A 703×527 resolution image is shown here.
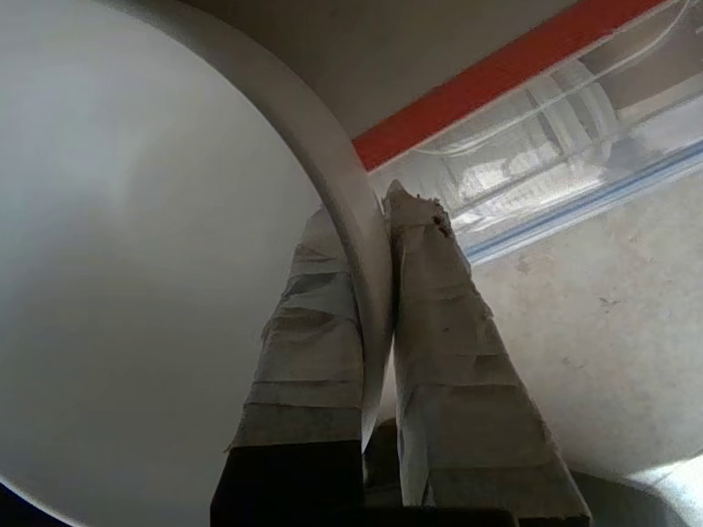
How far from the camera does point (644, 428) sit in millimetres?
657

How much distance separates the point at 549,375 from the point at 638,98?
42.7cm

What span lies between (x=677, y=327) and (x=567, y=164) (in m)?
0.38

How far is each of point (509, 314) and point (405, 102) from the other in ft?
1.82

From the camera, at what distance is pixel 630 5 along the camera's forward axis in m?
0.12

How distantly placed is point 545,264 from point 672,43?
353mm

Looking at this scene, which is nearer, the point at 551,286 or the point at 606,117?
the point at 606,117

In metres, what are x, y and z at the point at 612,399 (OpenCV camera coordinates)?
(0.286, 0.149, 0.659)

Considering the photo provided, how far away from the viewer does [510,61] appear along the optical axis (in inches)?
5.15

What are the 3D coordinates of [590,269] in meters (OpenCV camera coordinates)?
(0.248, 0.006, 0.620)

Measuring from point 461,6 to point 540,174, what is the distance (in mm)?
216

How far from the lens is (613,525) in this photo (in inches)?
24.57

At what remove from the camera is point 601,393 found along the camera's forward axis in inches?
26.02

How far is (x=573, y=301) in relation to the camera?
0.64 m

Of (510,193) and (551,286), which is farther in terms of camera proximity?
(551,286)

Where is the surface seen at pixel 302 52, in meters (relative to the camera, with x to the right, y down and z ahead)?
(-0.012, -0.053, 0.144)

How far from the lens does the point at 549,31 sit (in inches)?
4.97

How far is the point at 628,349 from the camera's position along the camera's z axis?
0.63m

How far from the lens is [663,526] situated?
643 mm

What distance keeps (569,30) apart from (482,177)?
0.22 meters

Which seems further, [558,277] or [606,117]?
[558,277]
